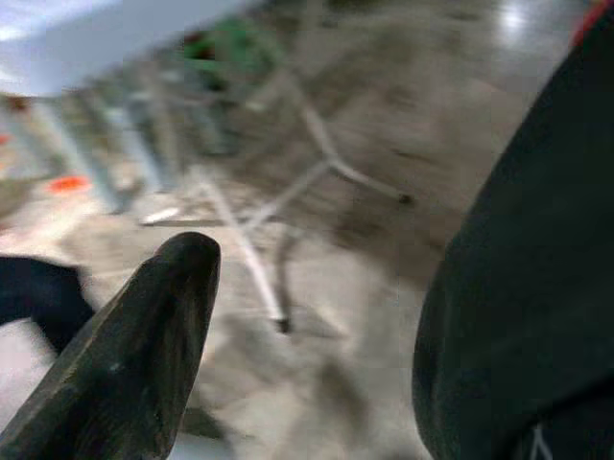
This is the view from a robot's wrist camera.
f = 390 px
Taking depth into account, the surface at (227, 375) and the surface at (60, 310) are 51.0 cm apart.
In camera coordinates, the surface at (289, 427) has a depth of 75.1 cm.
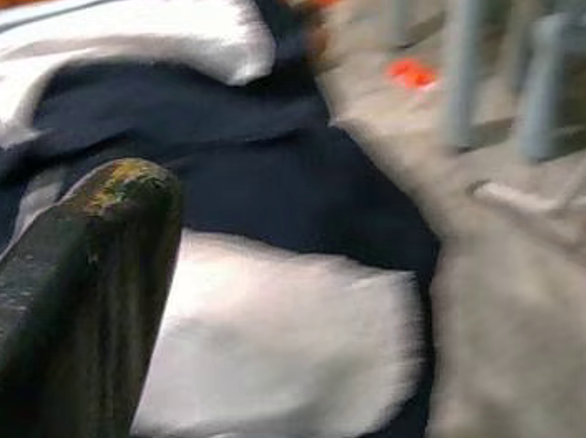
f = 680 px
Taking depth into account, the surface at (29, 181) and the surface at (135, 302) are 30.7 cm apart.
In camera coordinates, the surface at (22, 67) has a depth of 45.8 cm.
